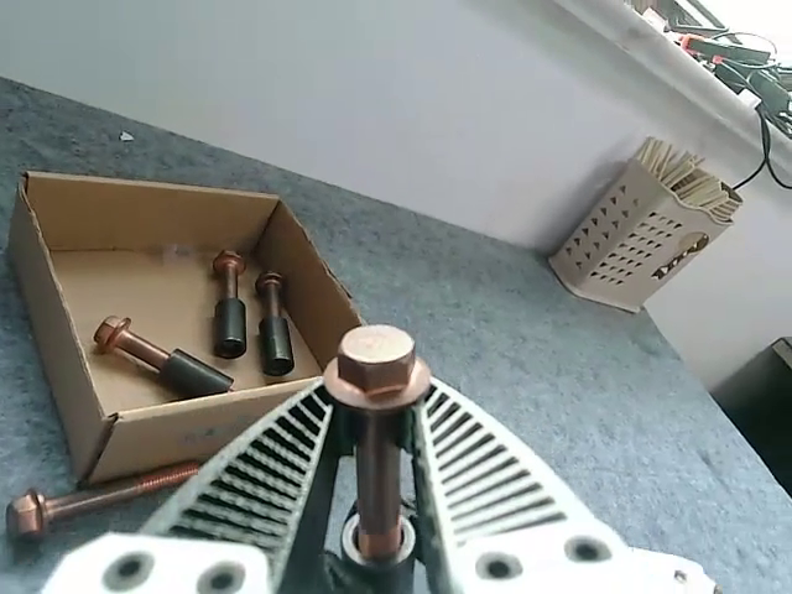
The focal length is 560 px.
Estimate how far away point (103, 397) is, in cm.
26.7
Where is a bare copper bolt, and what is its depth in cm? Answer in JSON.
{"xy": [31, 512], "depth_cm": 20.5}
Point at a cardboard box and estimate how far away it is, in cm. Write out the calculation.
Position in the image: (100, 248)
Opposite edges: (36, 340), (318, 255)
Span in the image = sqrt((318 - 36)**2 + (340 - 255)**2) = 295 px
Physical span ~ 16.2 cm
Distance = focal length * physical span / span in the image = 560 * 16.2 / 295 = 30.8 cm
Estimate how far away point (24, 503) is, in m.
0.207
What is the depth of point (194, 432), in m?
0.243
